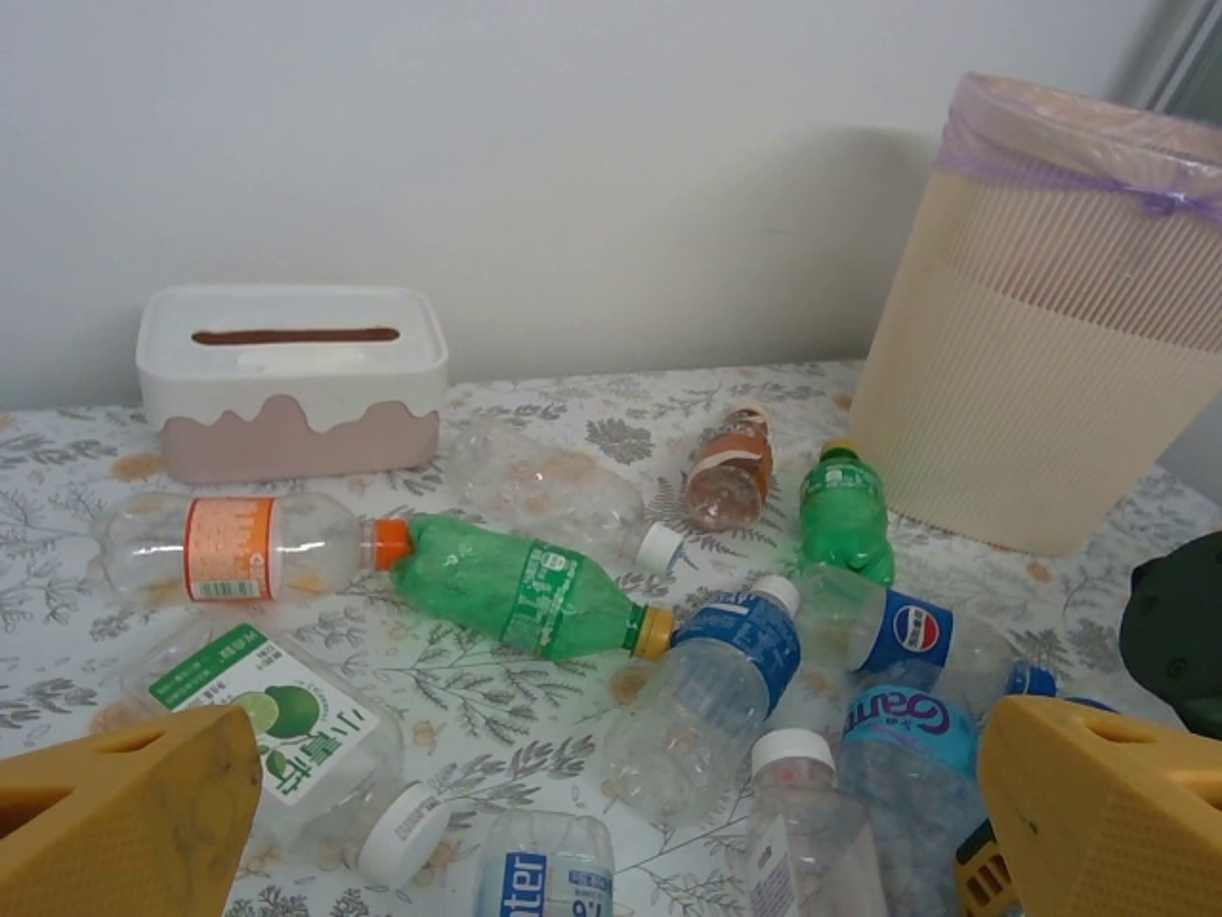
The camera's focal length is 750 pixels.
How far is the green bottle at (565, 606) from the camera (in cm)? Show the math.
Actual size ≈ 15.6 cm
Edges: (407, 554), (668, 641)
Size in the image = sqrt((668 - 407)^2 + (641 - 554)^2) = 275 px
Depth = focal length * actual size / size in the image = 750 * 15.6 / 275 = 42.5 cm
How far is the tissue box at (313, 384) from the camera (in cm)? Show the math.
Actual size ≈ 18.2 cm
Edges: (142, 384), (445, 384)
Size in the image = 445 - 142 = 303 px
Depth = focal length * actual size / size in the image = 750 * 18.2 / 303 = 45.0 cm
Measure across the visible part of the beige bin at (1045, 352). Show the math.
Actual size ≈ 35.7 cm
Edges: (988, 542), (1131, 110)
Size in the image = sqrt((1131 - 988)^2 + (542 - 110)^2) = 455 px
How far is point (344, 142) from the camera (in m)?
0.55
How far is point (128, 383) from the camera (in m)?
0.60
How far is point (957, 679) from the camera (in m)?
0.43
